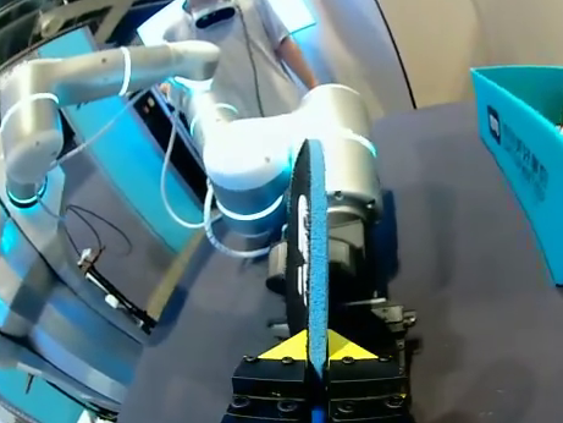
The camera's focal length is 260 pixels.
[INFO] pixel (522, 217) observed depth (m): 0.224
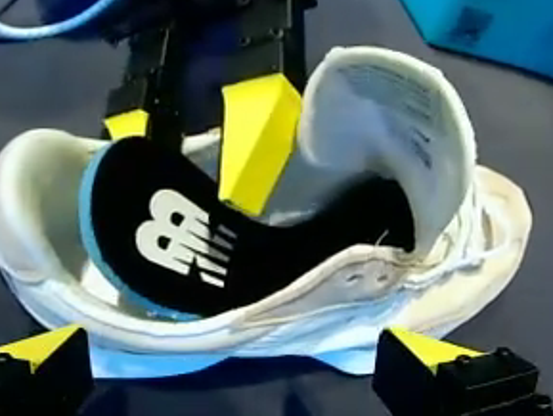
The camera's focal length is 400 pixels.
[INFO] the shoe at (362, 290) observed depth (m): 0.128
